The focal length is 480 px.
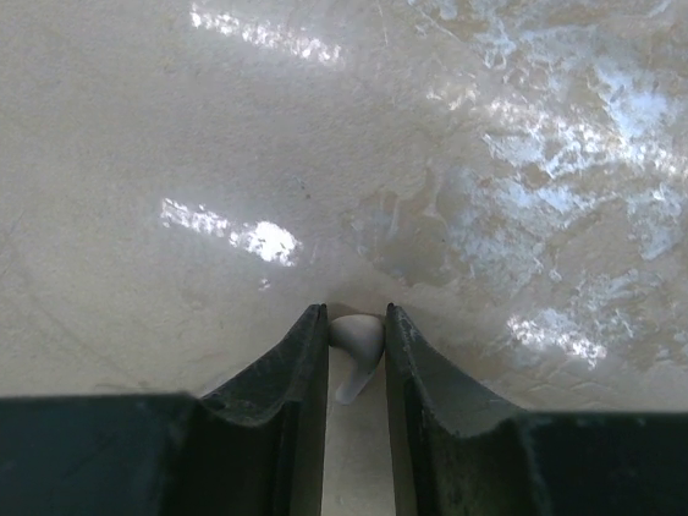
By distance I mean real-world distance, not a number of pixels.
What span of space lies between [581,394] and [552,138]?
79mm

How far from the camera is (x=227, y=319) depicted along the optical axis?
162 millimetres

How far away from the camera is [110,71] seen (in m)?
0.15

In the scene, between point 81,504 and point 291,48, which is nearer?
point 81,504

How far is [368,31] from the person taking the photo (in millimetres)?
135

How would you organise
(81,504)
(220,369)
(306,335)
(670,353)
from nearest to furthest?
1. (81,504)
2. (306,335)
3. (670,353)
4. (220,369)

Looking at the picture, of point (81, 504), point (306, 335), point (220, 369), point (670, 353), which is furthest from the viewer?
point (220, 369)

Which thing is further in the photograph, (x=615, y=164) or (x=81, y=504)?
(x=615, y=164)

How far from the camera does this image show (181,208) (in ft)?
0.51

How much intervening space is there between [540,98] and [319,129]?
0.208ft

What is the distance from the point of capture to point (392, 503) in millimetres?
76

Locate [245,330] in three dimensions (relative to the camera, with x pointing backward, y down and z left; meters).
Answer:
(-0.162, 0.024, 0.033)

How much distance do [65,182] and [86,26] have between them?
0.05 m

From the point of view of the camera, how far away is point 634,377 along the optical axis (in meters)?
0.14

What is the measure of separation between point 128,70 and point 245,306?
8.2 cm

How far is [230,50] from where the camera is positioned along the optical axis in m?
0.14

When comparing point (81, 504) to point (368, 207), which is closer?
point (81, 504)

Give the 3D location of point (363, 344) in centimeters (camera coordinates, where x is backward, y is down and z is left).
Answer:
(-15.1, 2.7, -0.6)

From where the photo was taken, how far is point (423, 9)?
5.18 inches

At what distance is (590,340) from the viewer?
142mm

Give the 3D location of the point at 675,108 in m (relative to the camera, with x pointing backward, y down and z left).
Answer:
(-0.126, -0.041, -0.090)

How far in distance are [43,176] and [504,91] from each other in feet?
0.49

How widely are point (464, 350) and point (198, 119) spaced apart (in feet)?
0.36
